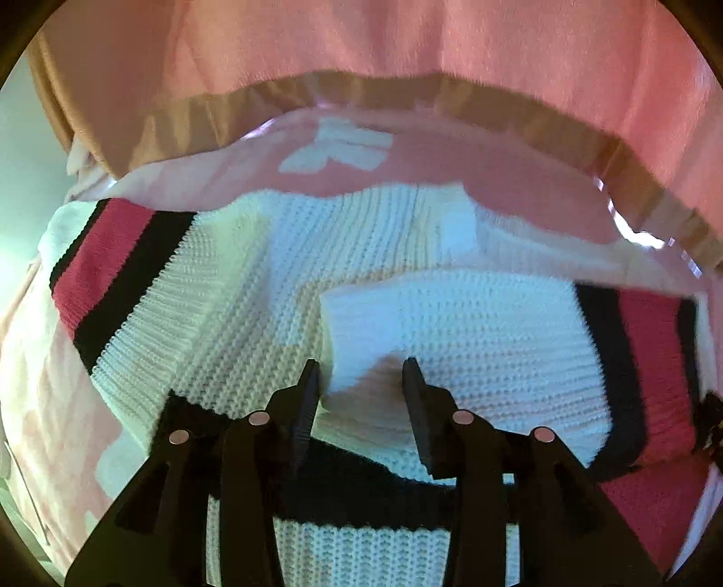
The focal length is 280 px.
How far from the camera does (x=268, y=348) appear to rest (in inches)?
5.26

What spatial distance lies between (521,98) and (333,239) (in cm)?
21.9

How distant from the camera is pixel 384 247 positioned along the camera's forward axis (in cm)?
15.7

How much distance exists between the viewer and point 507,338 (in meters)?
0.14

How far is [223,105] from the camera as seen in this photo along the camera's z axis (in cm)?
21.0

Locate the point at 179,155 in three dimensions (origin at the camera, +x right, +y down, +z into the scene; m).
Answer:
(-0.225, -0.171, 0.253)

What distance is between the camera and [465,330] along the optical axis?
13.6cm

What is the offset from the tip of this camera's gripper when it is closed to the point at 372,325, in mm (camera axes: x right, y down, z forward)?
(4, -20, 2)

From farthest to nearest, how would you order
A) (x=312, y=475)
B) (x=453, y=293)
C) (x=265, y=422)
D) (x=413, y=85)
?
(x=413, y=85) > (x=453, y=293) > (x=312, y=475) > (x=265, y=422)

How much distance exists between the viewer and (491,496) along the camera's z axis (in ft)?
0.16

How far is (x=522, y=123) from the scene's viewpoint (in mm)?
204

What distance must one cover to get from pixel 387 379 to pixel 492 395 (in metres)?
0.05

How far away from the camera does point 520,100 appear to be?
0.582 feet

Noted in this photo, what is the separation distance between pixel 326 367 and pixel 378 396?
27mm

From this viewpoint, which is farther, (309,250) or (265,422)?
(309,250)

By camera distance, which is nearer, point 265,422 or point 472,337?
point 265,422

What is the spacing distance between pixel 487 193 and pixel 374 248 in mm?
128

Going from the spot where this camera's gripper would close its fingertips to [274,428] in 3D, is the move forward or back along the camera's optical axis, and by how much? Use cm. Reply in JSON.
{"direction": "back", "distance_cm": 5.6}

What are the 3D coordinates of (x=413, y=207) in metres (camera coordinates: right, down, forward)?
(0.032, -0.056, 0.168)

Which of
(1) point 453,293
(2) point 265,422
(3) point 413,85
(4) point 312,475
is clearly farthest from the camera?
(3) point 413,85

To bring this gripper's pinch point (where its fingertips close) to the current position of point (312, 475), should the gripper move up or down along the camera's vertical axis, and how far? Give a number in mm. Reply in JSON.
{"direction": "down", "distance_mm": 48}

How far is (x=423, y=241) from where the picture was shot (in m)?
0.16

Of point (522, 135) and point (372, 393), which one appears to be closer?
point (372, 393)

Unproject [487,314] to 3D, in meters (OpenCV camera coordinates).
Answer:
(0.067, 0.011, 0.141)

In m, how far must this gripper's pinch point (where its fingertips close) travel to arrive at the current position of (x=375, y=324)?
0.02

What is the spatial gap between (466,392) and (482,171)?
20.2 centimetres

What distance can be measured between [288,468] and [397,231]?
0.14m
